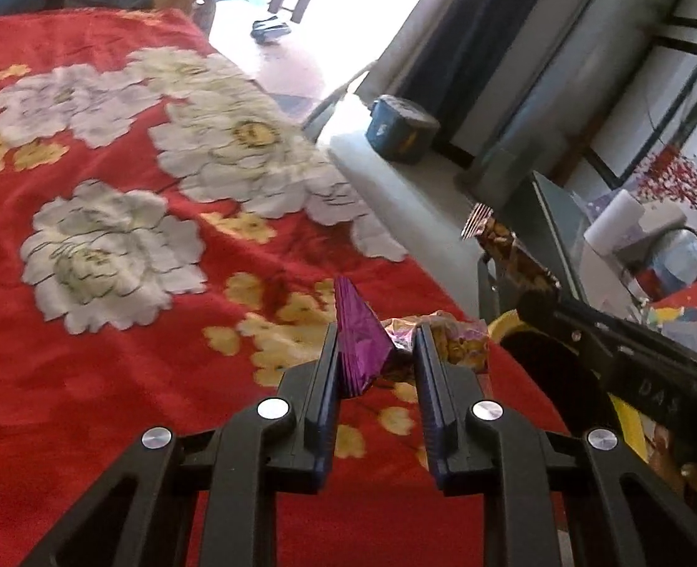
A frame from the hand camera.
(1) Quick one: depth of the wrapper at (361, 341)? Spell it out.
Solution: one hundred nine millimetres
(2) What's the length of the vector from the red blanket at (70, 332) to the wrapper at (361, 341)? Spell it out.
Solution: one hundred thirty-seven millimetres
(3) What's the depth of the red blanket at (70, 332) in this frame? Spell it out.
Solution: one hundred forty-three millimetres
(4) Can you tell how far the spot at (624, 241) is from the camera? Spell it out.
Solution: nine hundred sixty-seven millimetres
(5) Tell me how far it is between the spot at (342, 387) and the spot at (624, 241). Spell it out.
Solution: one thousand two hundred twenty-six millimetres
